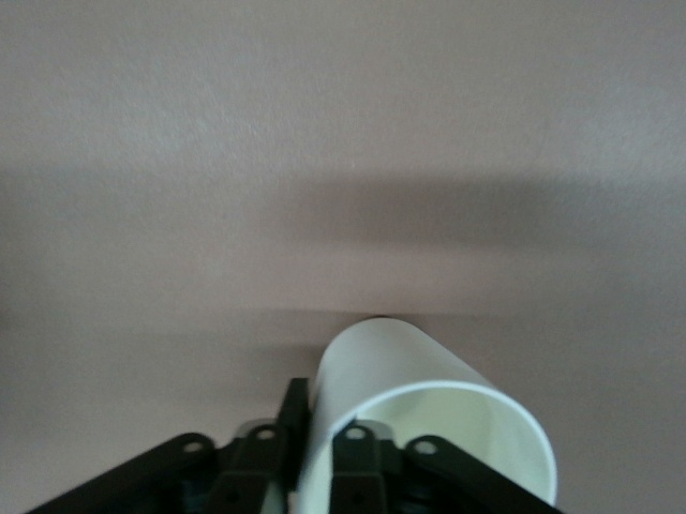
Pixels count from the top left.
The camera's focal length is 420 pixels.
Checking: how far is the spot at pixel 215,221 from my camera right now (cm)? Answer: About 19.1 cm.
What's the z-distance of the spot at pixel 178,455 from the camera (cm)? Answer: About 10.9 cm.
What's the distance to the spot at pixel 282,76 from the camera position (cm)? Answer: About 17.7 cm.
